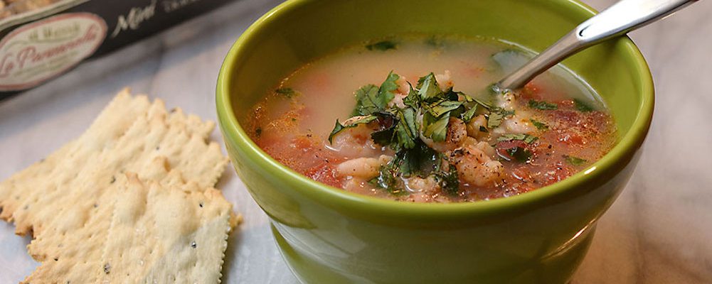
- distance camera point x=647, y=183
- 0.366 m.
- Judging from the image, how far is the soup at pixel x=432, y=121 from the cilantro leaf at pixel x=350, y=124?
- 0.025 m.
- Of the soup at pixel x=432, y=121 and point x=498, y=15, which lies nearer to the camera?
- The soup at pixel x=432, y=121.
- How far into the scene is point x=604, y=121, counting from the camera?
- 0.318 m.
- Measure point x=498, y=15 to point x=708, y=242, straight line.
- 0.098 m.
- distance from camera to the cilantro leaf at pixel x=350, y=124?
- 0.311 m.
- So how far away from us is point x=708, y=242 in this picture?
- 0.341 m.
